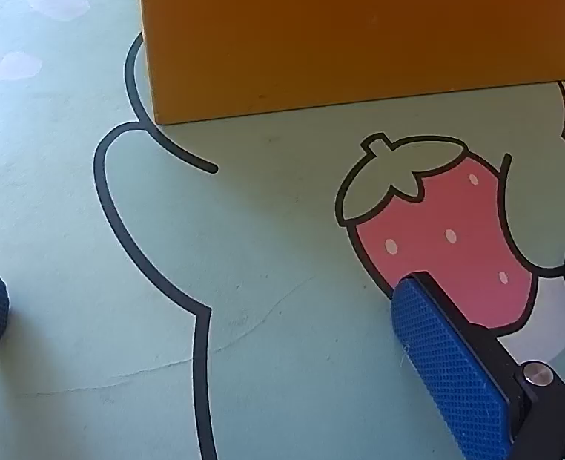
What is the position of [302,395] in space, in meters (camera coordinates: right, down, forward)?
(0.006, 0.041, 0.107)

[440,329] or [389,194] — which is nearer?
[440,329]

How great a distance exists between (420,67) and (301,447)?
119 mm

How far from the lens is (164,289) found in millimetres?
112

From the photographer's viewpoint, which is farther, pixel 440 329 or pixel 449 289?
pixel 449 289

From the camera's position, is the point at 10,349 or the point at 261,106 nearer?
the point at 10,349

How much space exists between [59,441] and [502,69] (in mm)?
187

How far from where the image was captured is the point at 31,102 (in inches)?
5.01

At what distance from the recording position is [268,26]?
0.355ft

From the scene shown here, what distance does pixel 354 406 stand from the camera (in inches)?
4.26

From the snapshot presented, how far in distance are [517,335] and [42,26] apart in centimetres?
20.0

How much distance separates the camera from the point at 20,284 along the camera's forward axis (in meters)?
0.104

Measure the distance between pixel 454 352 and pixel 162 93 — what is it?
10.0 centimetres

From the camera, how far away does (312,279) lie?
121 mm

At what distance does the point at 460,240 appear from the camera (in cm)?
13.5

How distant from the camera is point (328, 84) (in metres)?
0.136

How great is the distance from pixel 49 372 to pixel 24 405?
11 mm

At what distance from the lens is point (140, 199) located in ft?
0.396

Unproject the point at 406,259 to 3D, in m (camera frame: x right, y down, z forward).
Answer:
(0.036, 0.009, 0.129)

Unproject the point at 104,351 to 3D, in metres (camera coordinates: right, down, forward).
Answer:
(-0.042, 0.031, 0.102)

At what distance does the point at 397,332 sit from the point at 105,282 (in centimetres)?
7.6
